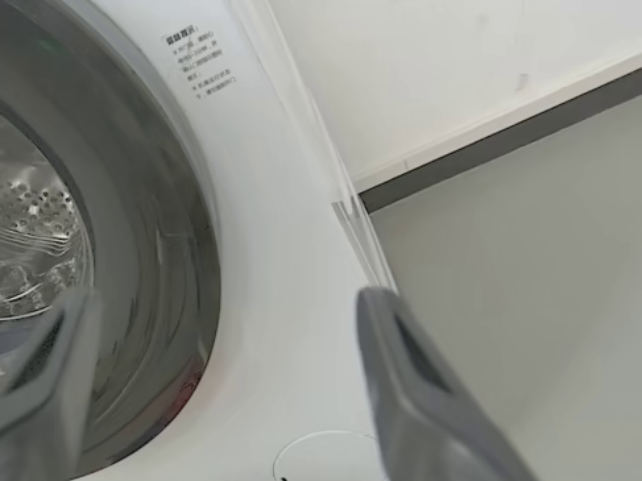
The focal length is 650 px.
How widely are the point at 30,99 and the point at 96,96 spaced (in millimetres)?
48

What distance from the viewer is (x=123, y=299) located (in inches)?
18.24

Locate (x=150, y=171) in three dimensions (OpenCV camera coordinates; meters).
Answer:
(-0.107, -0.044, 0.401)

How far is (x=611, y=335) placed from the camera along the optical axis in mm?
767

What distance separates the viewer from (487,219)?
3.375ft

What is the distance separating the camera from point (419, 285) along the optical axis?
3.189 feet

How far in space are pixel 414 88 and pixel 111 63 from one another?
30.19 inches

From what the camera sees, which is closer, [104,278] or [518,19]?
[104,278]

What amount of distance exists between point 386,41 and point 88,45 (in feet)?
2.423

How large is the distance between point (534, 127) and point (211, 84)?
0.809 m

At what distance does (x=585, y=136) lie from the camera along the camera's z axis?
109.1 centimetres

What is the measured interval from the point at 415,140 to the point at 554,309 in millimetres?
398

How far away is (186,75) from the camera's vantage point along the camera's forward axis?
427mm

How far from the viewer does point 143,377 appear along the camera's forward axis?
0.486 m

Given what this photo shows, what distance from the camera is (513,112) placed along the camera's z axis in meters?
1.101

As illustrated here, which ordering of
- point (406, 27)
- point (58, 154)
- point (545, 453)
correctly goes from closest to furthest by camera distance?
point (58, 154) < point (545, 453) < point (406, 27)

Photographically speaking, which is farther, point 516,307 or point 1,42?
point 516,307

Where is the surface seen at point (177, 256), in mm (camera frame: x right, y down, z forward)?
(-98, 10, 435)

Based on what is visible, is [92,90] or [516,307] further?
[516,307]

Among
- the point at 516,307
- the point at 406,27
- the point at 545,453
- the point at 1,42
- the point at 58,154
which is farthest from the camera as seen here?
the point at 406,27

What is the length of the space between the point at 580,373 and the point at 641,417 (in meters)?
0.081

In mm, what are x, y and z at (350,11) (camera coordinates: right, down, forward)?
(38, -342, 1008)

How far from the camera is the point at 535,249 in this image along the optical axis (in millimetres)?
932
